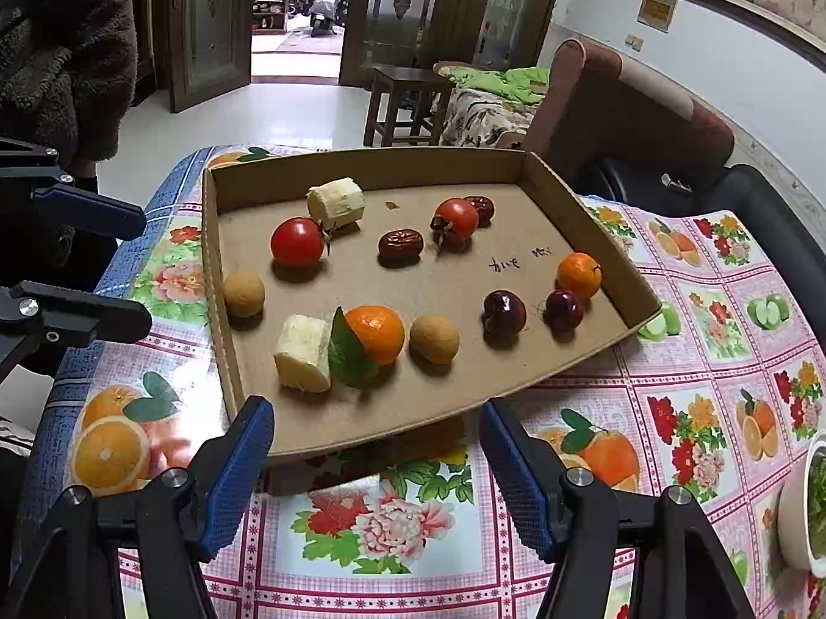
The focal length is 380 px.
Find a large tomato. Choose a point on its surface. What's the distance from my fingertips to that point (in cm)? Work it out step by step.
Where the fingertips would meet: pixel (377, 407), depth ≈ 12.9 cm
Large tomato: pixel (298, 242), depth ≈ 21.9 cm
Ahead = object depth - fingertip depth = 21.9 - 12.9 = 9.0 cm
Right of the fingertips ≈ -4.7 cm
Down from the fingertips ≈ -7.3 cm
Straight-line distance = sqrt(ahead^2 + right^2 + down^2) = sqrt(9.0^2 + (-4.7)^2 + (-7.3)^2) = 12.5 cm
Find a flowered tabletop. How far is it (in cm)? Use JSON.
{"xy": [377, 604], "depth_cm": 12.8}
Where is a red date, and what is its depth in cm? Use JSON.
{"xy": [481, 207], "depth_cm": 28.4}
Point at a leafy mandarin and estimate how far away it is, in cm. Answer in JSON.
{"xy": [377, 333], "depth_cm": 18.0}
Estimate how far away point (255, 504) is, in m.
0.151
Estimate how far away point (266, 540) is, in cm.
14.1
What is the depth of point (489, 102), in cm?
171.1
